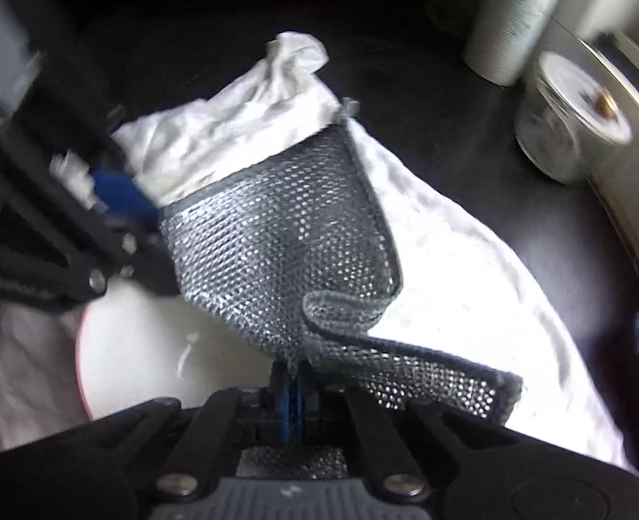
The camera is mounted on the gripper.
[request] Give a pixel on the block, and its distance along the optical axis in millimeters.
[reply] I'd need a view that shows the block, and this one doesn't.
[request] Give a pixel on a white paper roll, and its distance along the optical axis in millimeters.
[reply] (x=514, y=5), 289 mm
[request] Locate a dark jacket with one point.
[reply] This photo doesn't show any dark jacket.
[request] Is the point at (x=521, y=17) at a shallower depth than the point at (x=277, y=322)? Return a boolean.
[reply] false
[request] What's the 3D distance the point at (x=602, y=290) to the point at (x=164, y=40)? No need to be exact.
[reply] roughly 467 mm
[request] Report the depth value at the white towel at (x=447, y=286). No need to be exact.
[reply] roughly 227 mm
